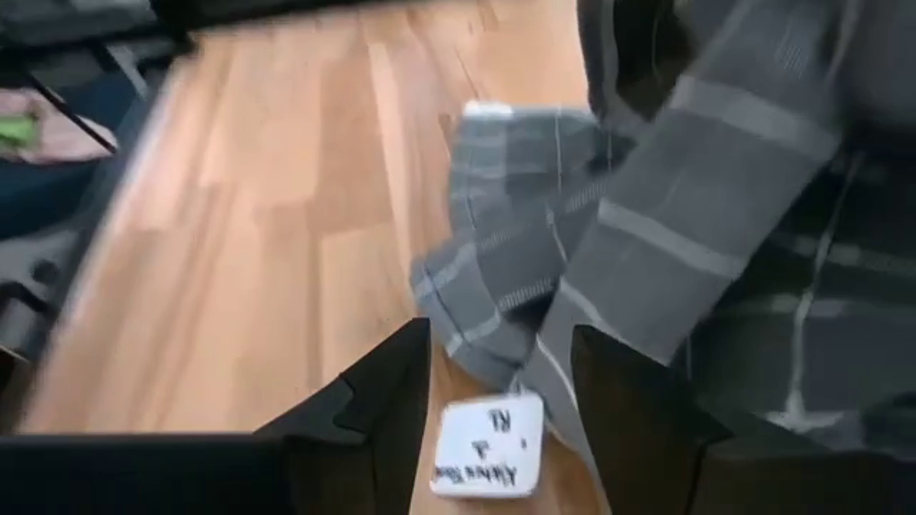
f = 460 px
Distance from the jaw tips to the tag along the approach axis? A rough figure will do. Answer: About 4 centimetres.
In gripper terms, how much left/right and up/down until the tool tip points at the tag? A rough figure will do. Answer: Left 0 centimetres, down 7 centimetres.
